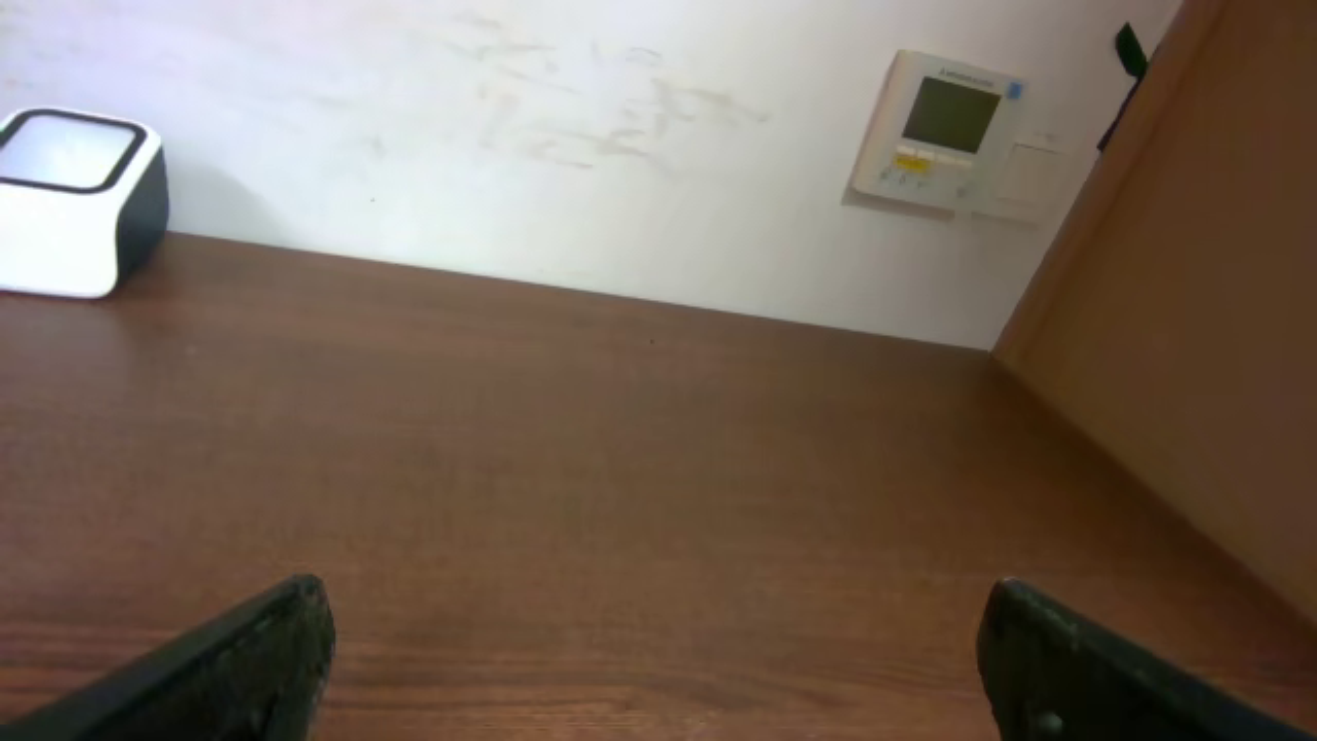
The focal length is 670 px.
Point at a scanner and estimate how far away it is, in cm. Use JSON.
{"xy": [77, 200], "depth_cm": 41.3}
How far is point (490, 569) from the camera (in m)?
0.319
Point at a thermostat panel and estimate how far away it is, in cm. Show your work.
Position in the image: (947, 130)
Edge pixels: (944, 207), (972, 66)
Size in pixels = sqrt((972 - 944)**2 + (207 - 66)**2) = 144 px
Physical size ~ 12.7 cm
Depth = focal length * physical size / size in pixels = 670 * 12.7 / 144 = 59.1 cm
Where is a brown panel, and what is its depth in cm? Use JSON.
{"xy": [1192, 309], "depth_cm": 55.8}
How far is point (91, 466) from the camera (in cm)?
31.5
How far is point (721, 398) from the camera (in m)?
0.515
